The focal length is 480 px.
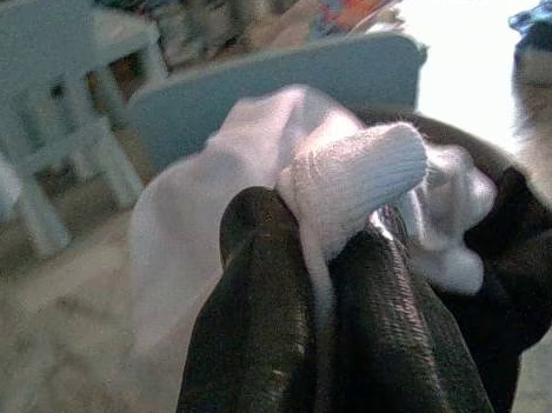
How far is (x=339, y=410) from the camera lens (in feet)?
0.219

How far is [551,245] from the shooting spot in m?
0.325

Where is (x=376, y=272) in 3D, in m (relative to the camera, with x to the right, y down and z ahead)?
(0.013, 0.009, 0.065)

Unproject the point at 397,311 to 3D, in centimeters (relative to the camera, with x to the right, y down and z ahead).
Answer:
(1.5, 1.3, 6.1)

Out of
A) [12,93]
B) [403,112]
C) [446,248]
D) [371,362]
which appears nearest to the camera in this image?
[371,362]

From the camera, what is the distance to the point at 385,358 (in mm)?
58

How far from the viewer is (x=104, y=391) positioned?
0.941 metres

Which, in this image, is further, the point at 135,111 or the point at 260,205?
the point at 135,111

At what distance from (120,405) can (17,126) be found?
0.643 meters

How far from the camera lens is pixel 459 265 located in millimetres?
289

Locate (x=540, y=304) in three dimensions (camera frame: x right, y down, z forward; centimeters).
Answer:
(16.8, 6.2, 30.2)

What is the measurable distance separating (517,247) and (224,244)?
1.005 feet

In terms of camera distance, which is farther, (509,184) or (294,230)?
(509,184)

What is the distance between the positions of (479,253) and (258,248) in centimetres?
31.9

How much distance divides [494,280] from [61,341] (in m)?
0.975

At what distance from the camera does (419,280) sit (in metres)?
0.066

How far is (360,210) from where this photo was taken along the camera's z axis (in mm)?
70

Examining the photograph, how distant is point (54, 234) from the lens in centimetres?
121.8

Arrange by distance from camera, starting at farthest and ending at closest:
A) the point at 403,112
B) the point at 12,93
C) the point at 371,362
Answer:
the point at 12,93
the point at 403,112
the point at 371,362

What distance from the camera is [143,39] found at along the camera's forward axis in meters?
1.227

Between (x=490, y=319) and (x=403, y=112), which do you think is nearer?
(x=490, y=319)

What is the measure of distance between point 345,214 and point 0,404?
3.600 ft

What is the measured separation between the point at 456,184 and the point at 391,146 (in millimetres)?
245
